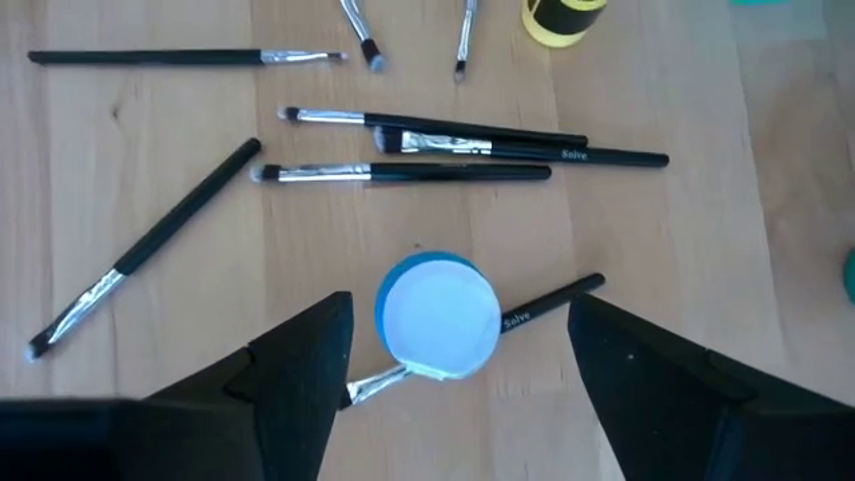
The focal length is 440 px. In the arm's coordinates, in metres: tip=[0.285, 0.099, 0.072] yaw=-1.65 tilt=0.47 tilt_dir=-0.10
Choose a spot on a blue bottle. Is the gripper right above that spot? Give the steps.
Blue bottle: at (437, 318)
Where the gripper would land: (467, 311)
Gap right in the picture ≈ -0.008 m
Gap up in the picture ≈ -0.002 m
Picture right, in the arm's axes = (cos(yaw), sin(yaw)) = (cos(-1.65), sin(-1.65)) = (-0.079, -0.997)
Picture up, in the arm's axes = (-sin(yaw), cos(yaw)) = (0.997, -0.079)
Move = gap right × picture right + gap up × picture up = -0.008 × (-0.079, -0.997) + (-0.002) × (0.997, -0.079) = (-0.001, 0.008) m
Target = tip + move = (0.285, 0.099) + (-0.001, 0.008) = (0.284, 0.107) m
Distance to move = √((-0.001)² + 0.008²) = 0.008 m
Lined up (within 0.02 m)? 0.008 < 0.02, so yes
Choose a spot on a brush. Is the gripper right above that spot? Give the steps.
Brush: at (536, 307)
Where the gripper would land: (467, 311)
Gap right in the picture ≈ 0.039 m
Gap up in the picture ≈ -0.004 m
Picture right, in the arm's axes = (cos(yaw), sin(yaw)) = (cos(-1.65), sin(-1.65)) = (-0.079, -0.997)
Picture up, in the arm's axes = (-sin(yaw), cos(yaw)) = (0.997, -0.079)
Move = gap right × picture right + gap up × picture up = 0.039 × (-0.079, -0.997) + (-0.004) × (0.997, -0.079) = (-0.007, -0.039) m
Target = tip + move = (0.285, 0.099) + (-0.007, -0.039) = (0.278, 0.060) m
Distance to move = √((-0.007)² + (-0.039)²) = 0.040 m
Lined up (within 0.02 m)? 0.040 ≥ 0.02, so no
